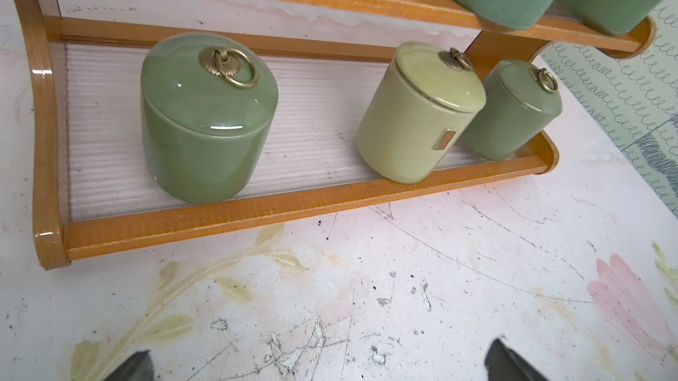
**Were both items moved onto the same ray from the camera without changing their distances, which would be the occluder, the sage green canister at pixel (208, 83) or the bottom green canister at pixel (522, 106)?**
the sage green canister

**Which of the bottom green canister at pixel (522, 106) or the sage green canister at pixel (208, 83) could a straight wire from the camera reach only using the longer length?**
the bottom green canister

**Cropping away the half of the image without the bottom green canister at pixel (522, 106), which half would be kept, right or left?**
right

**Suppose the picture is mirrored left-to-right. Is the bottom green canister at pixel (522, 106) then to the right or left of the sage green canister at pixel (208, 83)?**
left

